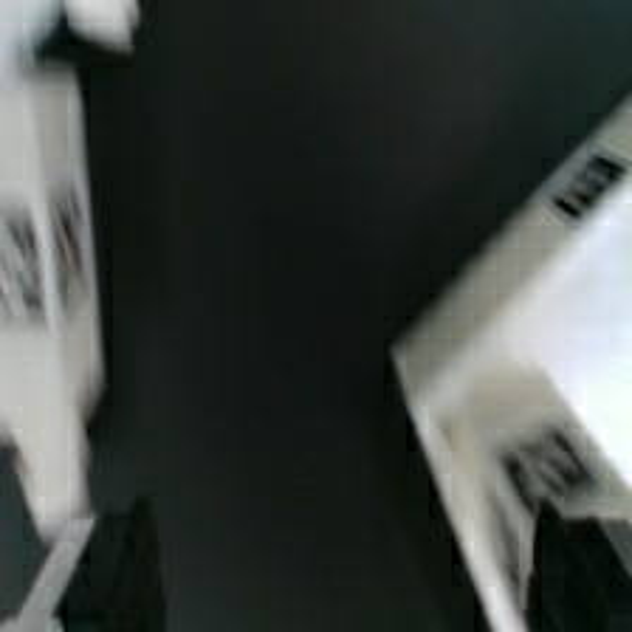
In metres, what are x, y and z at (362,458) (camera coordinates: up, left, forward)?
(-0.036, -0.018, 0.192)

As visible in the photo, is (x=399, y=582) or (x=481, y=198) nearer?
(x=481, y=198)

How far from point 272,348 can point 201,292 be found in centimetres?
3.1

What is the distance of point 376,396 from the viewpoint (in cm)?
18.8

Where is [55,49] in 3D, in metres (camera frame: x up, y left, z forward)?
(0.053, 0.095, 0.160)

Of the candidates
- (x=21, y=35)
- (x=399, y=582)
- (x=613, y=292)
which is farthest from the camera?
(x=399, y=582)

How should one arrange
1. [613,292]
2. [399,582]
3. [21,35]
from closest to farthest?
[21,35] → [613,292] → [399,582]

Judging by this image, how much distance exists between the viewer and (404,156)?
171 mm

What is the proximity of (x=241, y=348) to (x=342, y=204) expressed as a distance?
0.172 ft

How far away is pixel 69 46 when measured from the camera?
0.525ft

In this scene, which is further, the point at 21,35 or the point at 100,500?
the point at 100,500

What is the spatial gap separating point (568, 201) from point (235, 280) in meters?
0.133

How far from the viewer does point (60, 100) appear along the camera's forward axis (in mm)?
162

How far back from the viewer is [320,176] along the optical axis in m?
0.171

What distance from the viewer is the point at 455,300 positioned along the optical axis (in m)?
0.182

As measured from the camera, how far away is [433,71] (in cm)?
16.6

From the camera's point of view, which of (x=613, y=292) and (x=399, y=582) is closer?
(x=613, y=292)

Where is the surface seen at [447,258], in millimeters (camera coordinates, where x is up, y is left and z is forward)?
(12, -51, 179)

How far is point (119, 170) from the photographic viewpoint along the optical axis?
0.168 meters

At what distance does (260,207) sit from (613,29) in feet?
0.451

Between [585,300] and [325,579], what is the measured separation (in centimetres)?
12.8

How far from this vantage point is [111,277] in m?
0.175

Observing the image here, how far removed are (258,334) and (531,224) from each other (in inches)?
4.41
